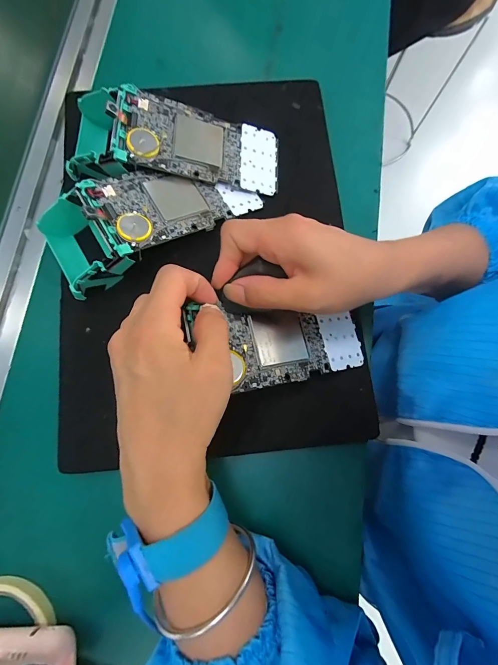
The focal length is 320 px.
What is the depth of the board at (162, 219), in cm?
25.0
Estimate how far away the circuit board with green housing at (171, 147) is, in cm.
27.2
